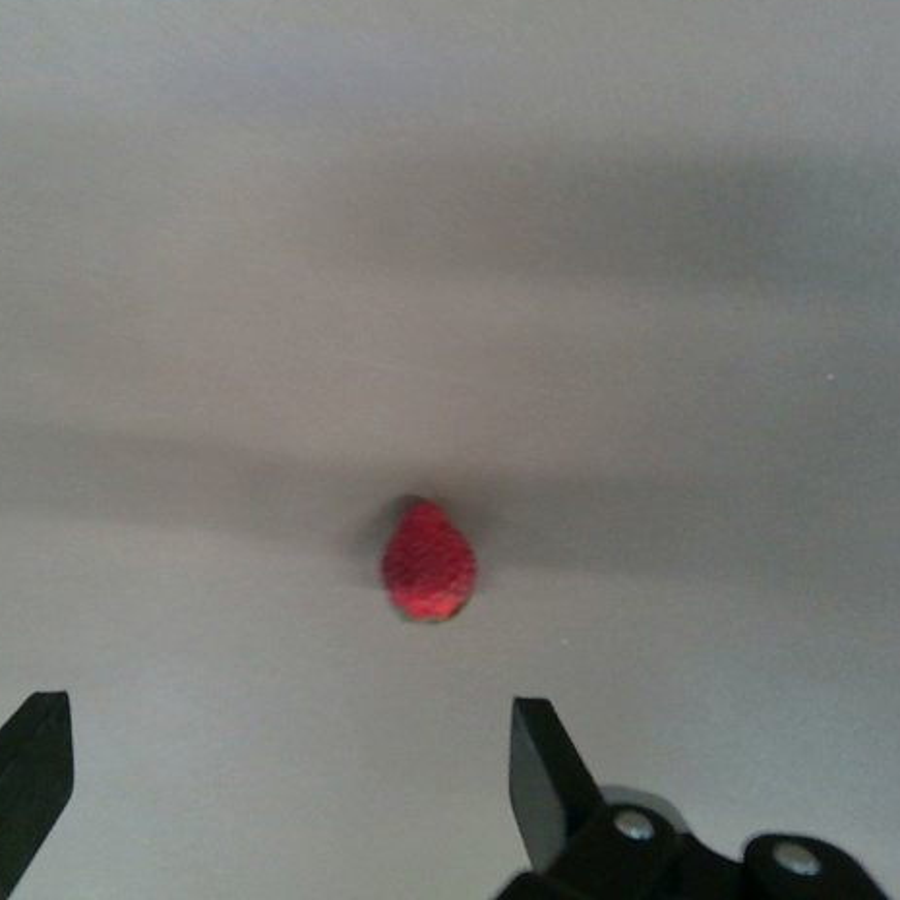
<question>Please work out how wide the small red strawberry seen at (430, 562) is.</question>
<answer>3.0 cm</answer>
